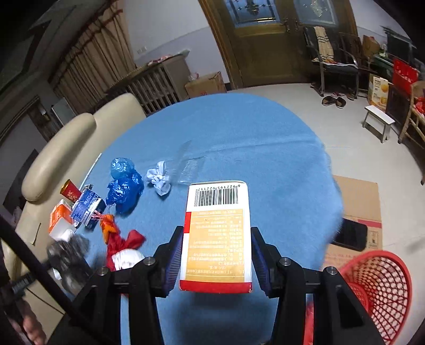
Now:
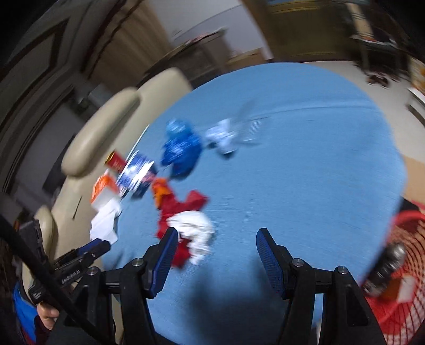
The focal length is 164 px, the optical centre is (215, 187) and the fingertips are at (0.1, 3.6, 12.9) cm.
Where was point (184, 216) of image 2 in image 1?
[124, 254]
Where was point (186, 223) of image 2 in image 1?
[125, 261]
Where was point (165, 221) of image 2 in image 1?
[110, 258]
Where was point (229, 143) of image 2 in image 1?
[162, 186]
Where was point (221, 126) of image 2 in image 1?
[158, 168]
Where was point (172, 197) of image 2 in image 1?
[116, 235]
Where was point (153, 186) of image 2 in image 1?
[101, 223]
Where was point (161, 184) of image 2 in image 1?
[107, 221]
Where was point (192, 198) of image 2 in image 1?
[132, 237]
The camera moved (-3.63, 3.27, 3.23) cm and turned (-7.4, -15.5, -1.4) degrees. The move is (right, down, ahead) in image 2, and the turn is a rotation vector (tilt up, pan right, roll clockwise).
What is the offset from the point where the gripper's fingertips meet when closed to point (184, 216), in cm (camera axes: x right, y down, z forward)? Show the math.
In image 1: (124, 254)
Lens distortion: too large to triangulate
Estimated depth ~ 19.6 cm
Right of the camera = (x - centre x) * depth / focal length = (184 - 215) * 19.6 / 164 = -3.7 cm
Down from the camera = (y - centre y) * depth / focal length = (216 - 187) * 19.6 / 164 = 3.5 cm
Offset = (right, down, depth) - fingertips = (-3.7, 3.5, 19.6) - (0.1, 3.6, 12.9) = (-3.8, -0.1, 6.7) cm
Between the fingers? no
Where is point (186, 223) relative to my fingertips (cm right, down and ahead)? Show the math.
In image 1: (125, 261)
Lens distortion: too large to triangulate
Estimated depth ~ 19.0 cm
Right of the camera ~ -3.5 cm
Down from the camera ~ 4.3 cm
Offset = (right, down, depth) - fingertips = (-3.5, 4.3, 19.0) - (0.1, 3.6, 12.9) = (-3.6, 0.7, 6.1) cm
Between the fingers? no
